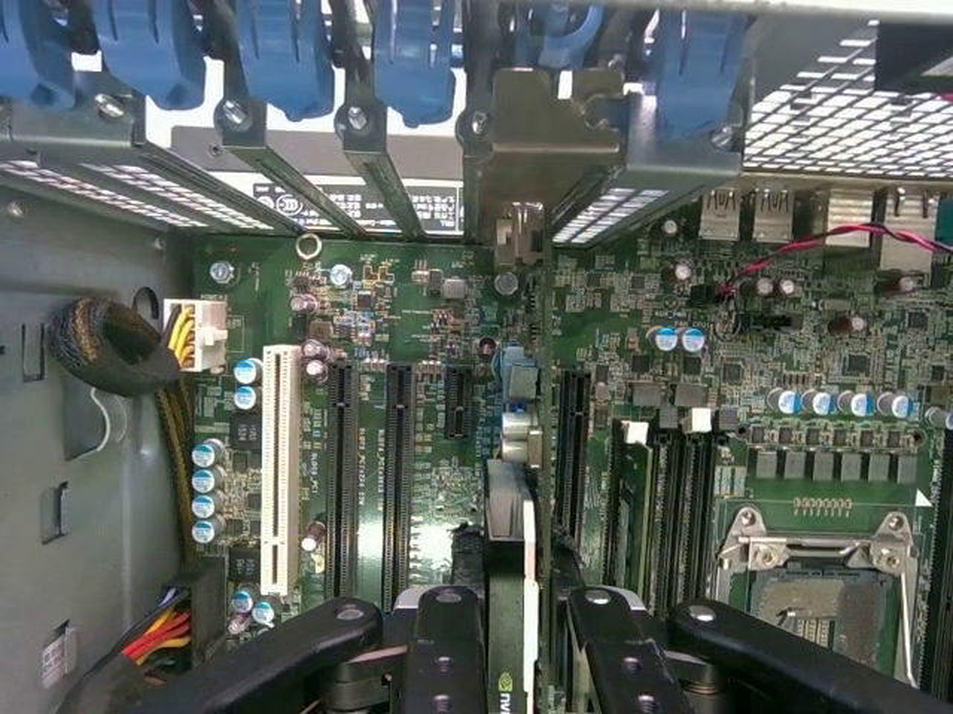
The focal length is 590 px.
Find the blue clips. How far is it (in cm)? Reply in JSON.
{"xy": [283, 52], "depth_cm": 8.2}
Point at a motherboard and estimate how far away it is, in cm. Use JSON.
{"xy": [401, 298], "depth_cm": 20.7}
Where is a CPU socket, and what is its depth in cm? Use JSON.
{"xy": [813, 565], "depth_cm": 21.5}
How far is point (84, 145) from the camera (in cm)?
9.8
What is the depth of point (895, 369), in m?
0.212
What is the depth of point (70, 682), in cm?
15.9
